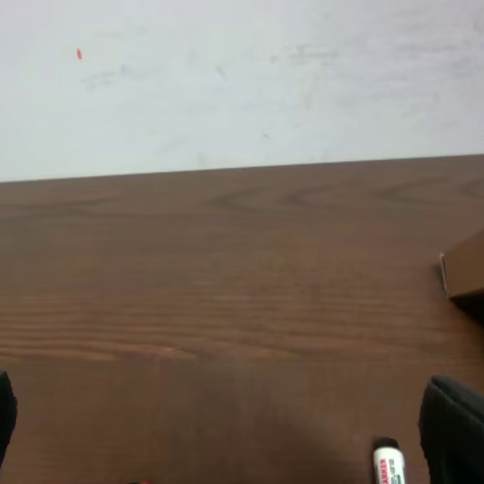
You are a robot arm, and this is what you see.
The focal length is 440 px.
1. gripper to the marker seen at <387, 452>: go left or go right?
I'd say right.
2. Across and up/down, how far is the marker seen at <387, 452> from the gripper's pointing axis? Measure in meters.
The gripper should go 0.097 m right and 0.136 m down.
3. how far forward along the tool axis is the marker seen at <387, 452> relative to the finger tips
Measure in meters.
Approx. 0.093 m.
